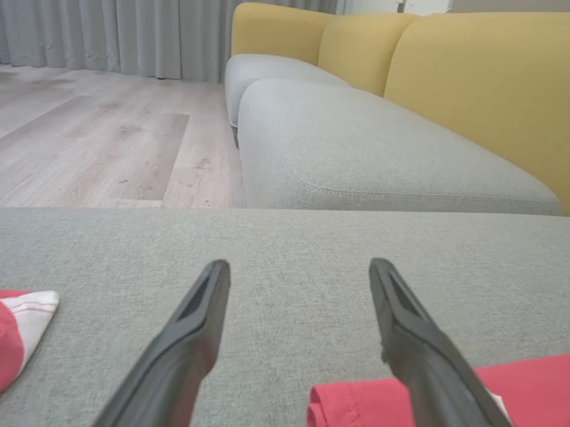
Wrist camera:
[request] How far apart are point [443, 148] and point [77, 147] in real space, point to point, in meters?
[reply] 1.427 m
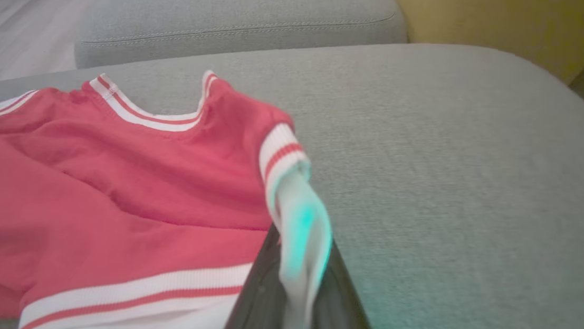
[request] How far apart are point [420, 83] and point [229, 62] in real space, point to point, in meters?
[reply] 0.186 m
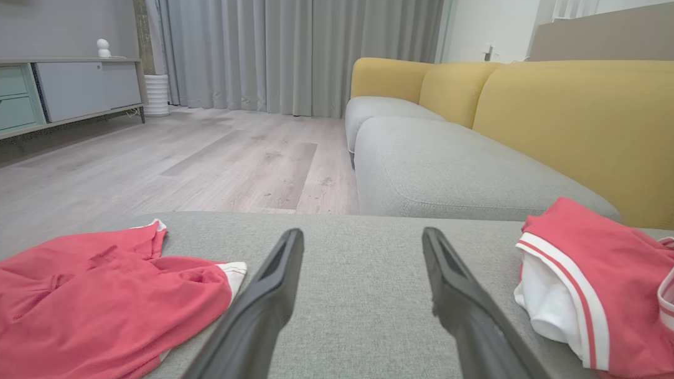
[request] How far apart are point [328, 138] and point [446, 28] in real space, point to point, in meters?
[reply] 1.782 m
